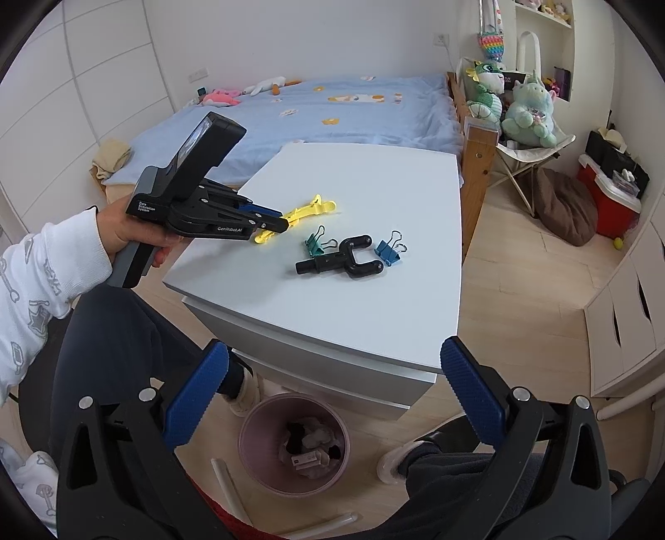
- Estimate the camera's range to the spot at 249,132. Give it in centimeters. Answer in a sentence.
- Seen from the camera, the spot at 249,132 lies at a depth of 84 centimeters.
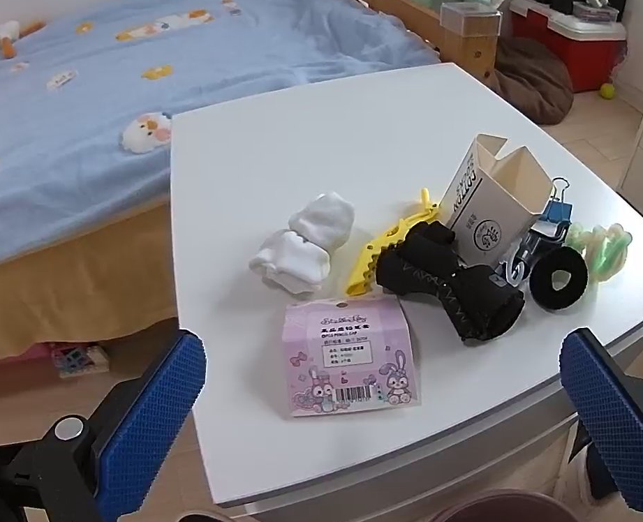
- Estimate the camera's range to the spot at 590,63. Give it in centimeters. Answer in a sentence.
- Seen from the camera, the spot at 590,63 lies at a depth of 126 centimeters.
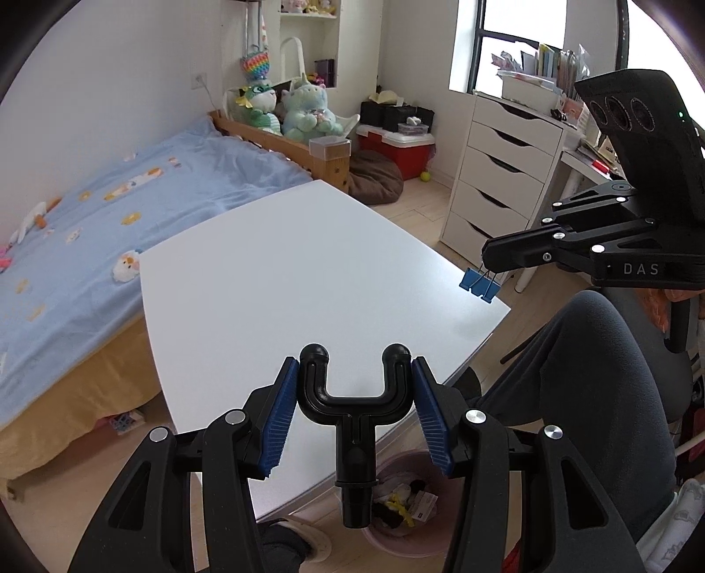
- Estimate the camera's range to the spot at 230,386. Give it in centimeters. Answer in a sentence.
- Seen from the camera, the spot at 230,386 lies at a depth of 20 centimeters.
